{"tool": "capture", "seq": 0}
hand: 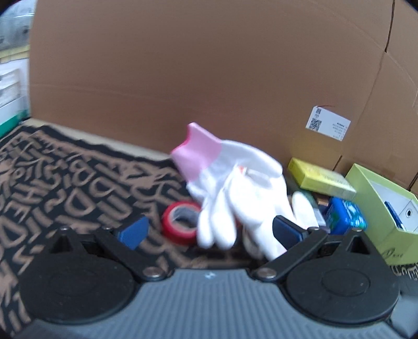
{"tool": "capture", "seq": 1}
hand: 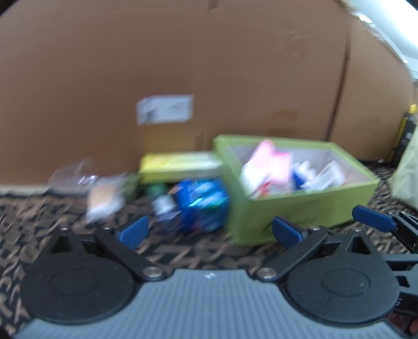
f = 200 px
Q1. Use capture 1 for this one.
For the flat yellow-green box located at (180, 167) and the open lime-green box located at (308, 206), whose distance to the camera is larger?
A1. The flat yellow-green box.

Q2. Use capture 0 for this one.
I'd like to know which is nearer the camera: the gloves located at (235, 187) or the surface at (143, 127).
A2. The gloves located at (235, 187).

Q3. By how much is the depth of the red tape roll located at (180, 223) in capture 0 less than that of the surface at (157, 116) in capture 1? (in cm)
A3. 8.7 cm.

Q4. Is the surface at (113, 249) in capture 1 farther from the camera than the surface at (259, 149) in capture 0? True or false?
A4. False.

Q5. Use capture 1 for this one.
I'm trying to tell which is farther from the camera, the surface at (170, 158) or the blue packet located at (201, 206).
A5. The surface at (170, 158).

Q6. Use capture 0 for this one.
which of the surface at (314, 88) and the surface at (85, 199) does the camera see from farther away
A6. The surface at (314, 88).

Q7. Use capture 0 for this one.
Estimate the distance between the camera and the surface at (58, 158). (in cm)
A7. 22.7 cm.

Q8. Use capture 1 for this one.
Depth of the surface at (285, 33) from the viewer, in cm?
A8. 26.3 cm.

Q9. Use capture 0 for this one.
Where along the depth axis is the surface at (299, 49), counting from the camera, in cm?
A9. 20.8 cm.

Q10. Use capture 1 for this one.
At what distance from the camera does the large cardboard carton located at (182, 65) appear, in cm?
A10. 25.9 cm.

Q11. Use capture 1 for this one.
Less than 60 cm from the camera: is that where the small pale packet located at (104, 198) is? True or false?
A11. True.

